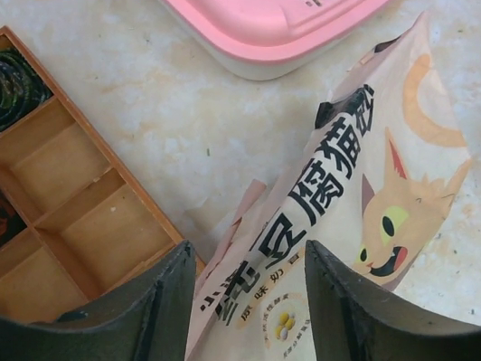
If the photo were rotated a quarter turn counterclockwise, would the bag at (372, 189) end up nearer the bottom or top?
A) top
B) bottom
A)

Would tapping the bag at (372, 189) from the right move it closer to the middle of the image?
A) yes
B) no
A)

